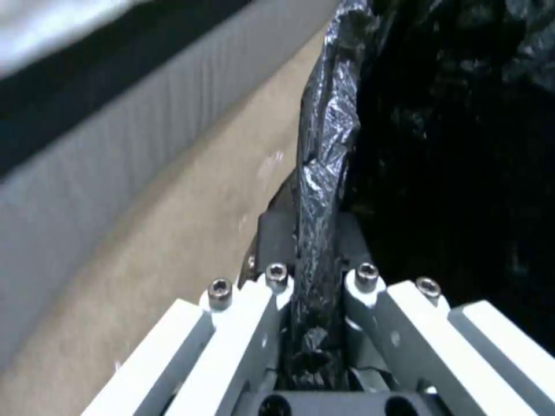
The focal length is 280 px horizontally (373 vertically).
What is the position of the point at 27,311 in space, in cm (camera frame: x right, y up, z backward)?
(-35.8, -11.4, -39.8)

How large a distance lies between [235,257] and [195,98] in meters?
0.28

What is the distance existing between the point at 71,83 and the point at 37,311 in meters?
0.26

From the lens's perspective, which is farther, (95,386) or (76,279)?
(76,279)

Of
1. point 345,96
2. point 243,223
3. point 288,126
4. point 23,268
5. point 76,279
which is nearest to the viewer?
point 345,96

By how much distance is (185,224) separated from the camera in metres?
0.56

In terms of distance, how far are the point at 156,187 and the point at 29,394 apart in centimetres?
31.8

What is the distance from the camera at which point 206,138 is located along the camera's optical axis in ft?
2.27

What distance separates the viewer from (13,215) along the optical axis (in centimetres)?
34.9

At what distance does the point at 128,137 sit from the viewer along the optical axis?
0.49m

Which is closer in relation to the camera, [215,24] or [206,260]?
[206,260]

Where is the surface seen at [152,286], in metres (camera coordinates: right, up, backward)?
(-0.216, -0.105, -0.484)

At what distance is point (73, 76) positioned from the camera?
374 mm

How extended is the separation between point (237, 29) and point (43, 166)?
0.46 m

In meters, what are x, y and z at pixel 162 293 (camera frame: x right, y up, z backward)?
(-0.198, -0.113, -0.482)

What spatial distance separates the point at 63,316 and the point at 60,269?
57 millimetres

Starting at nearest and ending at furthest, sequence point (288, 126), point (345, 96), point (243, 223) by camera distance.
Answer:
point (345, 96) < point (243, 223) < point (288, 126)

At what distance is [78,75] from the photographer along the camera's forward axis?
380 mm

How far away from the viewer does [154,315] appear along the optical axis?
0.46 m

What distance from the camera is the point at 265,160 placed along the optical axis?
2.257ft

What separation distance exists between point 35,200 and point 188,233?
237 mm

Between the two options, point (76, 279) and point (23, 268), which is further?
point (76, 279)

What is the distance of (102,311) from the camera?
1.479ft
